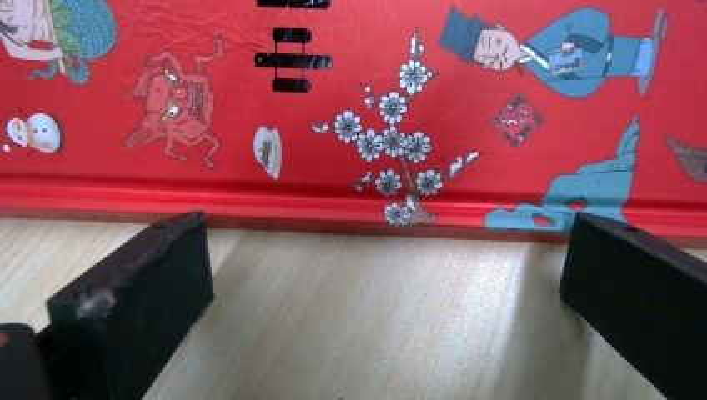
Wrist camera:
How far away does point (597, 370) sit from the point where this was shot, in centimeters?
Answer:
~8.9 centimeters
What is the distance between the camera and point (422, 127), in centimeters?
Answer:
~8.7 centimeters
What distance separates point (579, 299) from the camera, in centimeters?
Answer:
~8.1 centimeters
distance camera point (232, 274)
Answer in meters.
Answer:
~0.098 meters
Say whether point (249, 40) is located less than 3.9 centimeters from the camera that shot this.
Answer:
no
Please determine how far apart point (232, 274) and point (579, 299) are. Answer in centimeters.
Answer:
~8.5 centimeters
